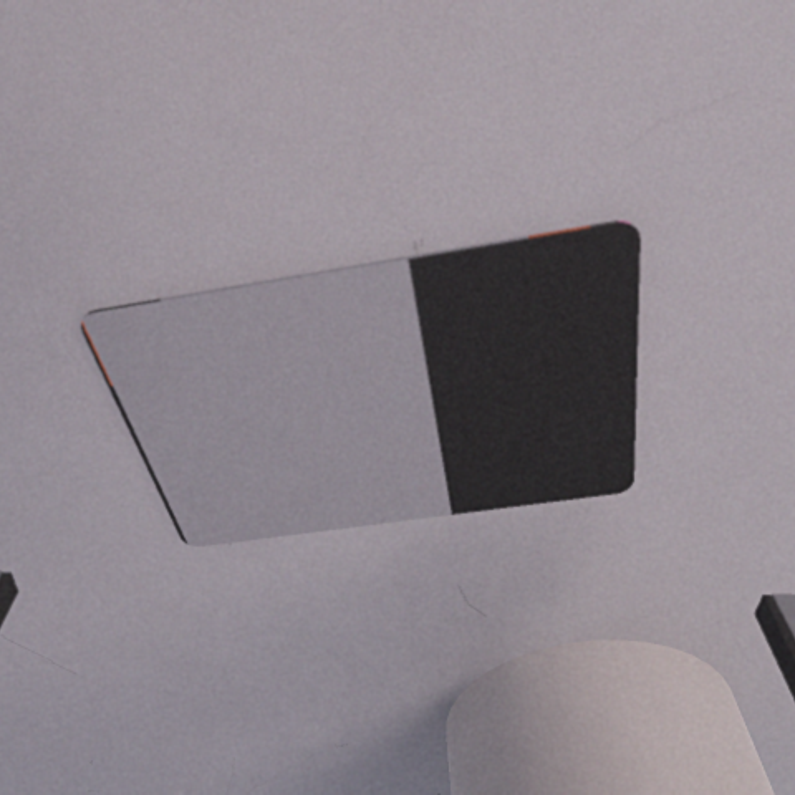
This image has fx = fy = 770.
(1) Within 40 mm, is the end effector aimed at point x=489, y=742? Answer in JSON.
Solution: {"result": false}
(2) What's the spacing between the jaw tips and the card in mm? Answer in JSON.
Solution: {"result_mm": 36}
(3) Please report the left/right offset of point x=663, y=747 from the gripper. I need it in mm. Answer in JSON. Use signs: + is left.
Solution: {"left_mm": -56}
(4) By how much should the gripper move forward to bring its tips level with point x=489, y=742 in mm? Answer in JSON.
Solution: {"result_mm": 21}
